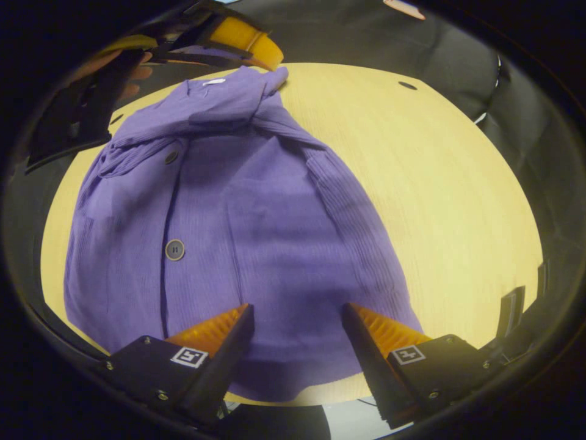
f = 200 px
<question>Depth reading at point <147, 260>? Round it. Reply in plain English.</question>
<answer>14cm.</answer>
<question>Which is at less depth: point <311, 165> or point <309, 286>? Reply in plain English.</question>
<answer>Looks like point <309, 286>.</answer>
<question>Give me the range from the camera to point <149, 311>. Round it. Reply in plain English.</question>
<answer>I'd say 12cm.</answer>
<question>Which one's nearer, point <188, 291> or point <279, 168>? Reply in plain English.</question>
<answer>I'd say point <188, 291>.</answer>
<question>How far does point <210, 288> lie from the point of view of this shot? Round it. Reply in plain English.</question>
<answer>Around 14cm.</answer>
